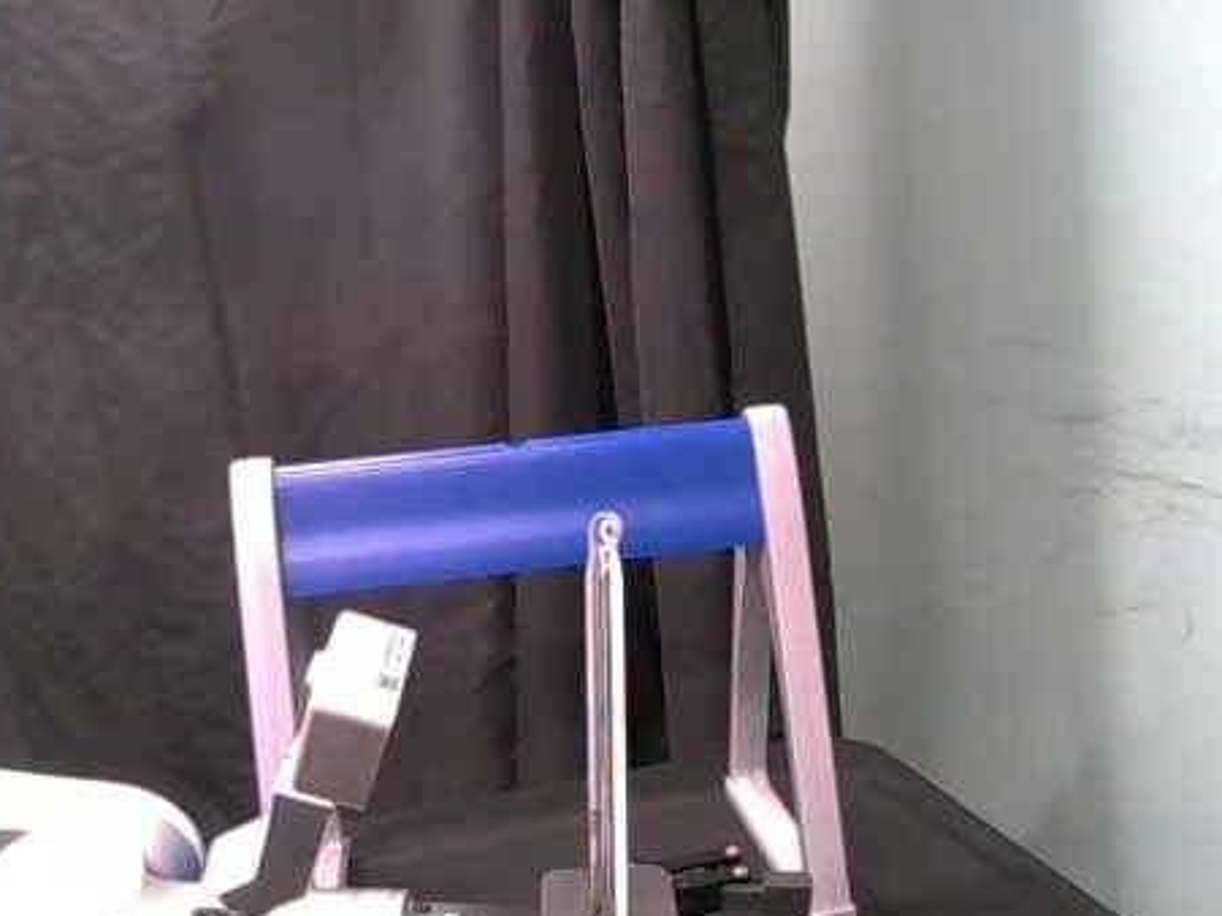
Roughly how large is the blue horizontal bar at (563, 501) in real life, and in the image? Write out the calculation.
Real span ≈ 25.5 cm
Edges: (279, 533), (753, 480)
Apparent span = √((753 − 279)² + (533 − 480)²) = 477 px
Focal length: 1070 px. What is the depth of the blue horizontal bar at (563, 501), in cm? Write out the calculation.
Depth = focal length × real span / apparent span = 1070 × 25.5 / 477 = 57.2 cm
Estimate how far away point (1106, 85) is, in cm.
84.4
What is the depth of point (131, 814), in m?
0.40
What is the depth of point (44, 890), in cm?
35.7
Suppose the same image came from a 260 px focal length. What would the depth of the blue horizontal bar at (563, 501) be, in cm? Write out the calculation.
Depth = focal length × real span / apparent span = 260 × 25.5 / 477 = 13.9 cm
